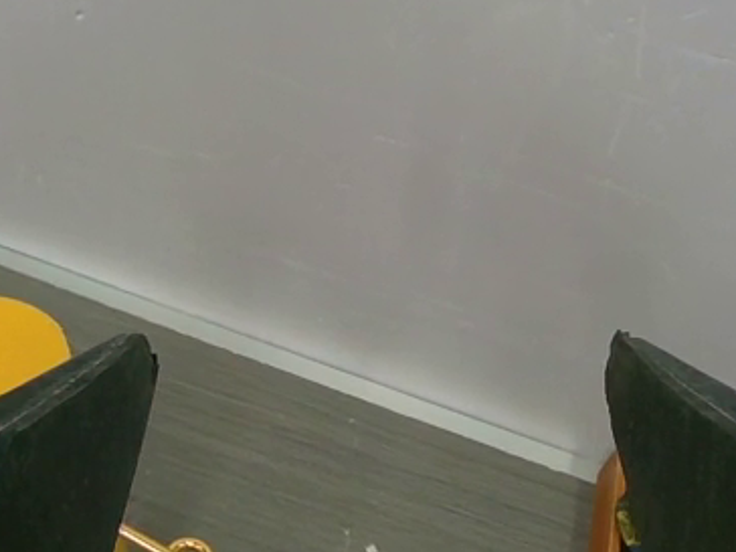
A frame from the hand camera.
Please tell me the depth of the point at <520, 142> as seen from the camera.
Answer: approx. 42.8 cm
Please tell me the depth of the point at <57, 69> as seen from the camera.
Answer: approx. 50.5 cm
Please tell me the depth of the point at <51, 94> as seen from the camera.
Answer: approx. 52.2 cm
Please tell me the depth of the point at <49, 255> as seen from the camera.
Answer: approx. 64.3 cm
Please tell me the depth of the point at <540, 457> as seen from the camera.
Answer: approx. 58.3 cm
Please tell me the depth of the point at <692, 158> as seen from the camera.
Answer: approx. 40.1 cm
